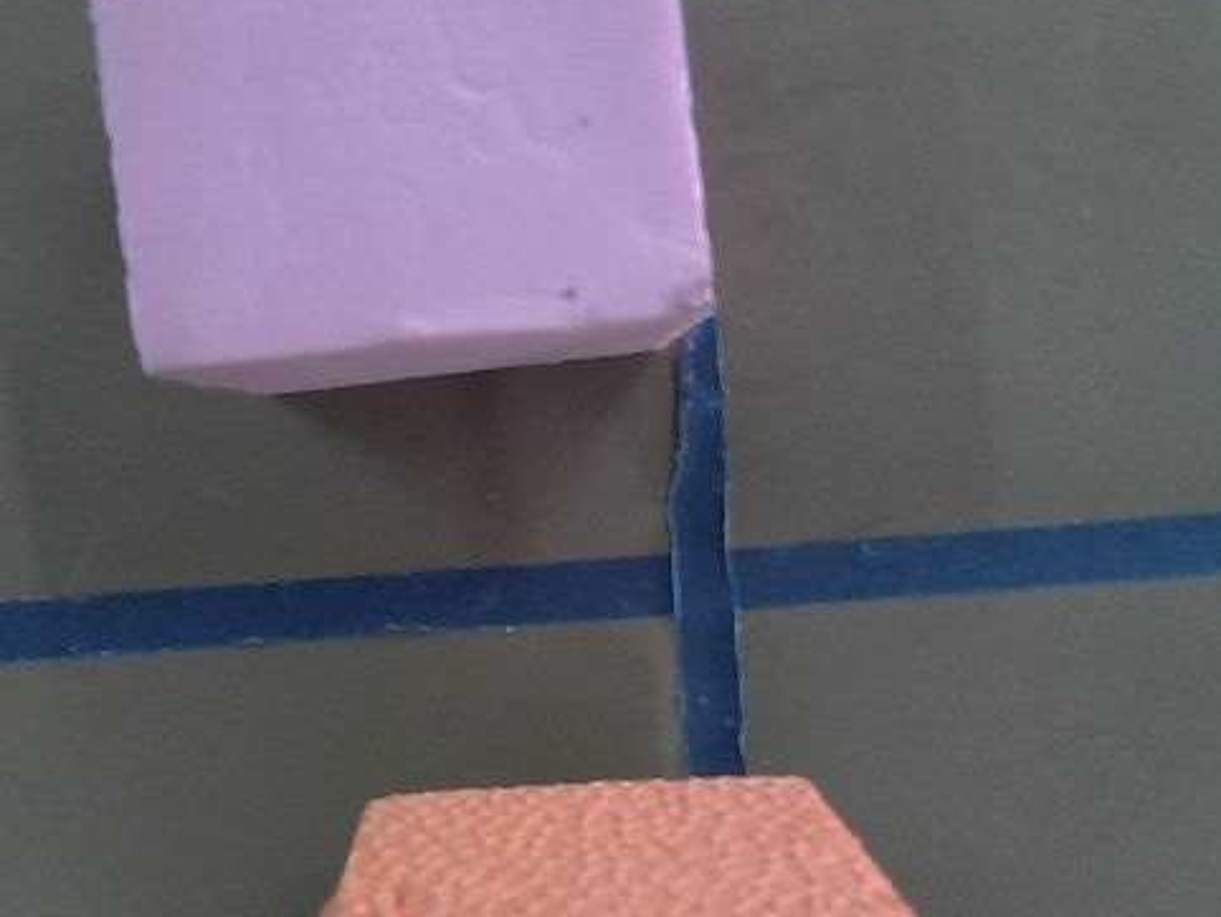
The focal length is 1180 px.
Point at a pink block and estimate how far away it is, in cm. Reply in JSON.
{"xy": [401, 105], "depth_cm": 12.5}
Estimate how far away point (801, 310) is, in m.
0.184
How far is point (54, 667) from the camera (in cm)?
18.6
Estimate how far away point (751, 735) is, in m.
0.187
